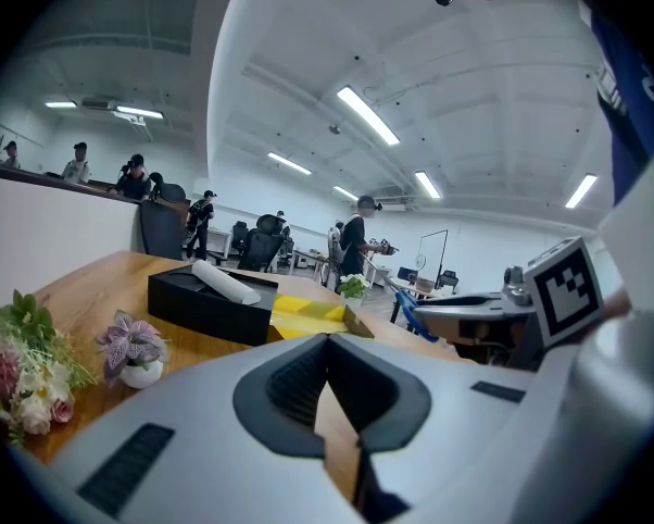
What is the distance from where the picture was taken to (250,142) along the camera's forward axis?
3.52 m

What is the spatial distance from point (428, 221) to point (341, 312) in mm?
5401

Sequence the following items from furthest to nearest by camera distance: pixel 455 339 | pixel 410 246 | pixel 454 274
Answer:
pixel 410 246 → pixel 454 274 → pixel 455 339

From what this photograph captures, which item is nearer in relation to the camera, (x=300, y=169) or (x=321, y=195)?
(x=300, y=169)

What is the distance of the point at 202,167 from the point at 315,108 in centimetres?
275.3

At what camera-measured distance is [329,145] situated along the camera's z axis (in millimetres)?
3511

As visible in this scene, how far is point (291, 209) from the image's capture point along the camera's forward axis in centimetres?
507.8

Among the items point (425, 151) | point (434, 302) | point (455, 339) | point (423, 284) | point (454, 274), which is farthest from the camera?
point (454, 274)

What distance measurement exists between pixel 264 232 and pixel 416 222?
503.6 centimetres

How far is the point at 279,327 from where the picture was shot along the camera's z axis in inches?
11.24

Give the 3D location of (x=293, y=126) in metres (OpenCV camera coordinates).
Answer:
(-0.729, -3.021, 2.983)

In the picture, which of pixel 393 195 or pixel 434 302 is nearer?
pixel 434 302

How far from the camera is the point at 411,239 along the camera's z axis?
16.074 feet

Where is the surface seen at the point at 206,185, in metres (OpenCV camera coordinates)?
(-3.188, -2.023, 3.520)

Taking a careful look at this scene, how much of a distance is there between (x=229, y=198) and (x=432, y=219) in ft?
19.90

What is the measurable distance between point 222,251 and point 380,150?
4856mm

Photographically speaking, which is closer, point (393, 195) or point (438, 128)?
point (438, 128)

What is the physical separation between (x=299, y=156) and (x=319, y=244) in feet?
9.65

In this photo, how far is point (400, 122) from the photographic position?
2.40 meters

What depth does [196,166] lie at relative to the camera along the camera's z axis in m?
3.20

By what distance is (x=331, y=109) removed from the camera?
232.1cm

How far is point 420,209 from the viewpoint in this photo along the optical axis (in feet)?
15.43

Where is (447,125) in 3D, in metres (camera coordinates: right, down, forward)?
(2.224, -2.477, 2.069)
